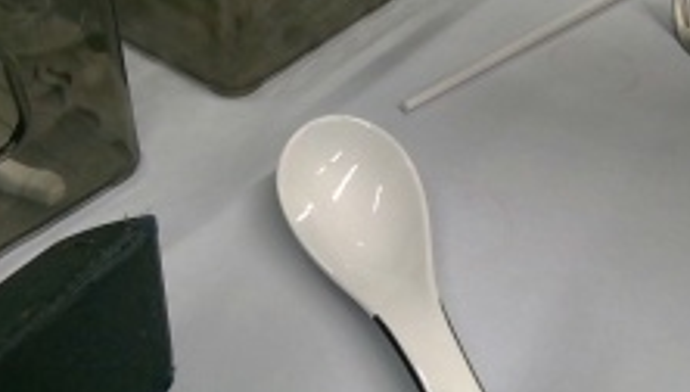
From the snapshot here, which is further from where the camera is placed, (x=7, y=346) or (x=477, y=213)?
(x=477, y=213)

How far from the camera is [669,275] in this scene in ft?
0.67

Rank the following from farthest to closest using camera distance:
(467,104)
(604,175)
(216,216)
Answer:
(467,104) → (604,175) → (216,216)

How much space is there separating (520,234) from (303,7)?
0.388 feet

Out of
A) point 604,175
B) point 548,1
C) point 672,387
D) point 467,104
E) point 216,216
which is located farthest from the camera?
point 548,1

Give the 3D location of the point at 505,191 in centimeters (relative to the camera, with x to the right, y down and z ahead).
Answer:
(5.5, -0.2, 22.7)

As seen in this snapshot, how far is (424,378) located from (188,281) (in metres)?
0.07

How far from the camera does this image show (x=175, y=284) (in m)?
0.19

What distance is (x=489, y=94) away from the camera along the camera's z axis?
265 mm

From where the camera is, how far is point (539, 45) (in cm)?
29.4

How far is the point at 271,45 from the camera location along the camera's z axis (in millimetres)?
253

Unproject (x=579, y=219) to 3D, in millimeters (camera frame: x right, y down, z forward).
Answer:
(79, 8, 220)

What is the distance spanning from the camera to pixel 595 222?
0.22m

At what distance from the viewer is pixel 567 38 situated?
0.30 meters

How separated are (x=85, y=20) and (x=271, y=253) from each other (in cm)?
7.9

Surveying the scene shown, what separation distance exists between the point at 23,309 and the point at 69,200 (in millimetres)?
152

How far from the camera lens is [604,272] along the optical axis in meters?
0.20

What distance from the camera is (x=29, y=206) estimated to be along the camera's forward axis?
19.9cm

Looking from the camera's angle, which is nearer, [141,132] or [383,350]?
[383,350]

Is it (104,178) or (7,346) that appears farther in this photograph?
(104,178)

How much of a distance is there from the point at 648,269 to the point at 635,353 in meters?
0.03

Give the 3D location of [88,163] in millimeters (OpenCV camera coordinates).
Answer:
(-74, -10, 207)

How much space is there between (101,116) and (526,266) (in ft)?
0.44
